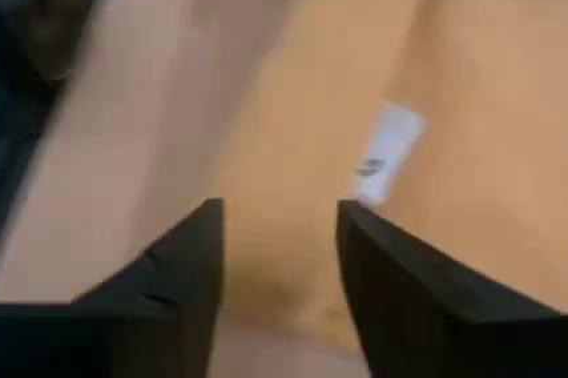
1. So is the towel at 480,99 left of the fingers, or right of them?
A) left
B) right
B
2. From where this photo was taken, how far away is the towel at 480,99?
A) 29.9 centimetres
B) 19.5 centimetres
B
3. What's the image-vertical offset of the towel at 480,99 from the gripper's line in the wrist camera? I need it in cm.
Up by 0.5 centimetres
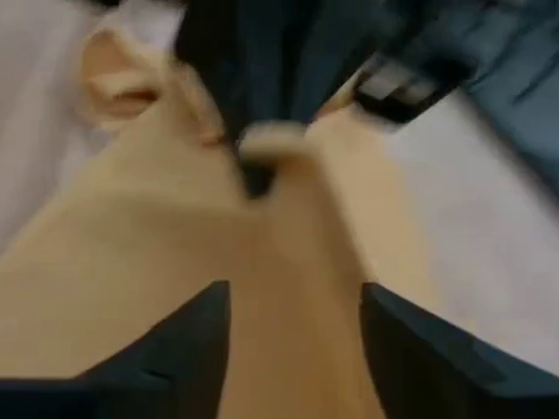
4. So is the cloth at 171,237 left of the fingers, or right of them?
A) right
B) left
B
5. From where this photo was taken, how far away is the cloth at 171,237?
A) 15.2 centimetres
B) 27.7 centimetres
B
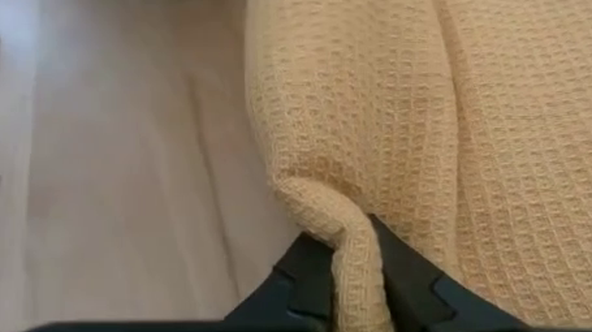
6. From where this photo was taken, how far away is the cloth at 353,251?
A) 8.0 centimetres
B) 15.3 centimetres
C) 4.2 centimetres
A
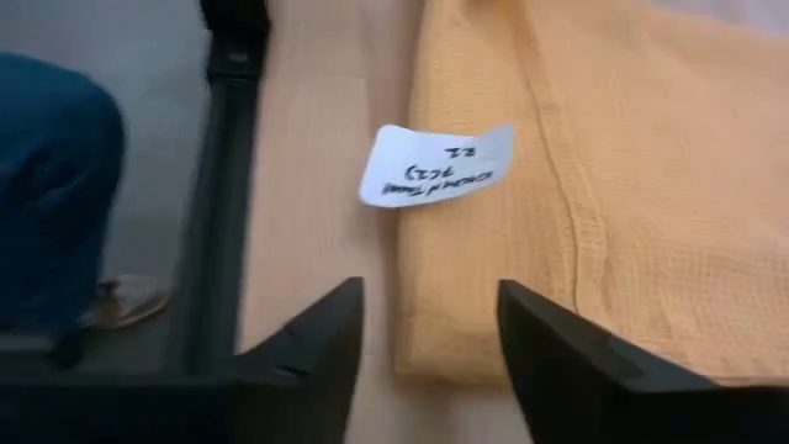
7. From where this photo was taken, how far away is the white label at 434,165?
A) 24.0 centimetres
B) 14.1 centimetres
B
